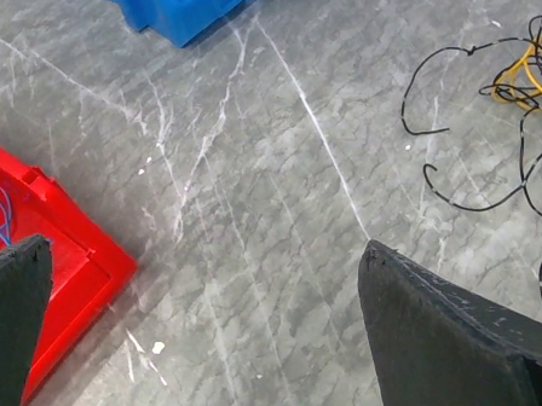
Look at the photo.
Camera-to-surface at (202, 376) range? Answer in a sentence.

Along the camera's viewing axis, the surface at (202, 376) is 11.5 inches out.

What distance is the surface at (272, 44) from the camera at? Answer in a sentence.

The camera's distance to the surface at (272, 44) comes out to 15.8 inches.

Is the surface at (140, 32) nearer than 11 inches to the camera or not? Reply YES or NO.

NO.

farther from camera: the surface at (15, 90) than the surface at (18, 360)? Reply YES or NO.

YES.

